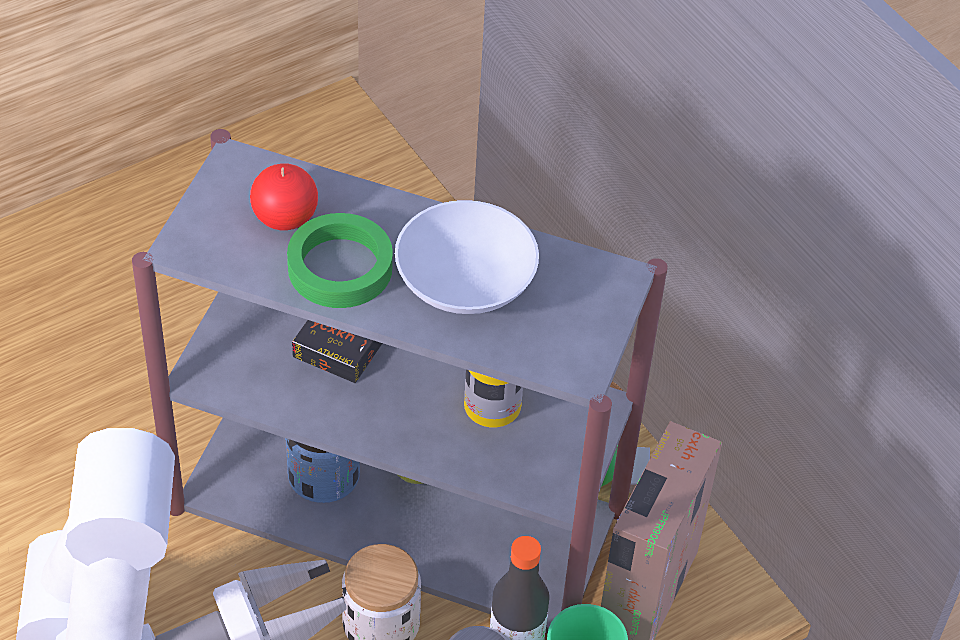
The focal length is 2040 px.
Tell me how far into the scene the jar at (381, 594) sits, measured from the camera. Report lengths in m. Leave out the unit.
2.18

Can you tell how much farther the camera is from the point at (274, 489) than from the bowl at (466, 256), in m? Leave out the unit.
0.33

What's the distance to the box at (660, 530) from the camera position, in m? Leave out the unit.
2.11

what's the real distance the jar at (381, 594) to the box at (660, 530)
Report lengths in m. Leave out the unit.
0.31

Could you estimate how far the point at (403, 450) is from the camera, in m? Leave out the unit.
2.15

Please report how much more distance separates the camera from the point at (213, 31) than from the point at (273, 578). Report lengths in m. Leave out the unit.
0.47

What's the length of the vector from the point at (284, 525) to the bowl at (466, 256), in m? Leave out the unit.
0.48

